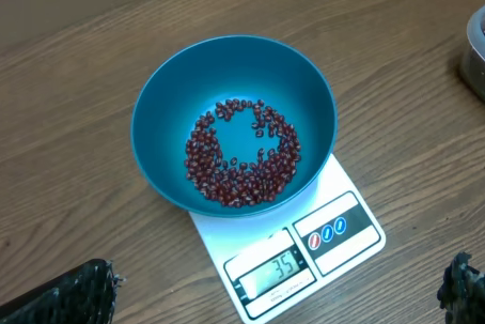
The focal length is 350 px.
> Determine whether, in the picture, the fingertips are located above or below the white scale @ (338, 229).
Below.
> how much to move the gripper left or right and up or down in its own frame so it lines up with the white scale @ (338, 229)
Right by 52 millimetres, down by 134 millimetres.
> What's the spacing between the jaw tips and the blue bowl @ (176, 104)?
268 millimetres.
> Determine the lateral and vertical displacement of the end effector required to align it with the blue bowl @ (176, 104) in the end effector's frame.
Left by 101 millimetres, down by 28 millimetres.
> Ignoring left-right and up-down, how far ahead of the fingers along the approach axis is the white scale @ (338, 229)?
194 millimetres.
